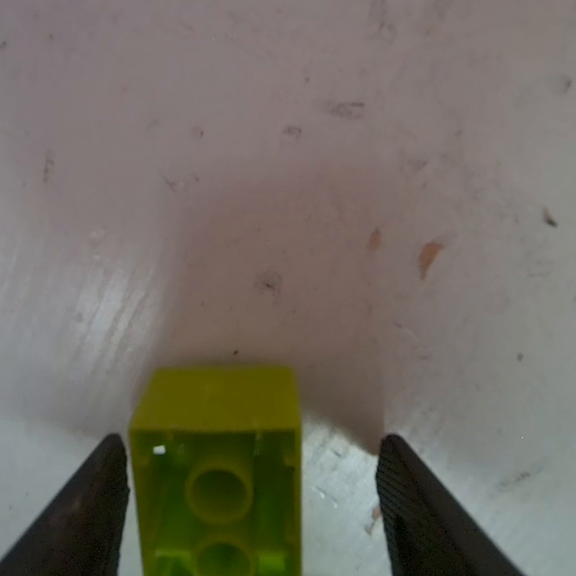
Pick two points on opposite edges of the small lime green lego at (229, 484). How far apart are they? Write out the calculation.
Real size ≈ 3.2 cm
Edges: (134, 485), (300, 484)
Size in the image = sqrt((300 - 134)^2 + (485 - 484)^2) = 166 px
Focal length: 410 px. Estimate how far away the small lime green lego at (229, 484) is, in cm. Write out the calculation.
Distance from the camera = focal length * real size / size in the image = 410 * 3.2 / 166 = 7.9 cm
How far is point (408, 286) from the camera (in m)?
0.092
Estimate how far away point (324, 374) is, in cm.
9.8
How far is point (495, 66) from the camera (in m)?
0.081
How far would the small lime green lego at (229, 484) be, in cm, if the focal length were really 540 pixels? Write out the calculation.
Distance from the camera = focal length * real size / size in the image = 540 * 3.2 / 166 = 10.4 cm
